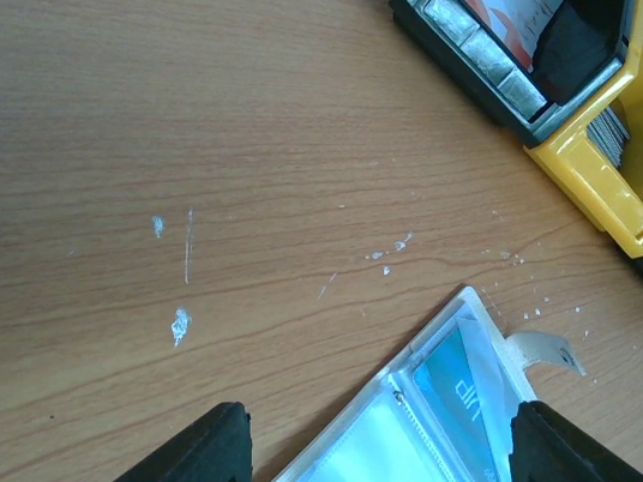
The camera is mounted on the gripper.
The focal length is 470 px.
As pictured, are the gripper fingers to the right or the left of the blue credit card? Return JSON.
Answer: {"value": "left"}
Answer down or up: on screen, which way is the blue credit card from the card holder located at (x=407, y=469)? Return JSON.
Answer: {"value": "up"}
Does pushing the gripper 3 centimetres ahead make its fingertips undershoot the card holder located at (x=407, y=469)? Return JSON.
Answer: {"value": true}
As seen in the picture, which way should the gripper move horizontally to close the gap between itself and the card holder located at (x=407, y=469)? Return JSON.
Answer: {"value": "right"}
